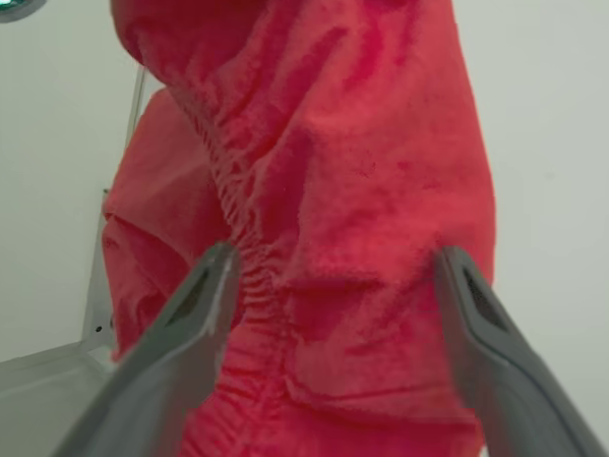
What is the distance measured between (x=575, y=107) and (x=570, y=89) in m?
0.023

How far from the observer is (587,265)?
0.578 meters

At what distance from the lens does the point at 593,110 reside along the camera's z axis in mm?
561

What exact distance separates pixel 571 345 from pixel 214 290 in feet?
2.044

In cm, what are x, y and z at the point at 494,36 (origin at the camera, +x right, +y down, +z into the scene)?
(24.7, -25.1, 62.9)

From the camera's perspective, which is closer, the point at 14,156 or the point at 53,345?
the point at 14,156

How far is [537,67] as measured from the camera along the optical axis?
1.960ft

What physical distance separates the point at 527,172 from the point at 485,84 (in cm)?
12.9

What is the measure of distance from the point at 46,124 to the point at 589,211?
715 mm

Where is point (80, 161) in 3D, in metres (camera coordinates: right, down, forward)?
(-0.328, -0.099, 0.755)

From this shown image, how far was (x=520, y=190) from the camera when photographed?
2.046 feet

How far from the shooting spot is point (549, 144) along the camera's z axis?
0.596m

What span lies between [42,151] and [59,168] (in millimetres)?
36

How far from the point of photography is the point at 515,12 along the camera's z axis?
608 millimetres

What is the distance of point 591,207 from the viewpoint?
57.1cm

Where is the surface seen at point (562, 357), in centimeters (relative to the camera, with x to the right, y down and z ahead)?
(32.5, 16.3, 60.2)

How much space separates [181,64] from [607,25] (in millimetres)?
592

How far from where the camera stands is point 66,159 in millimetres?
737

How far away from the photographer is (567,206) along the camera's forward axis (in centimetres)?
58.7
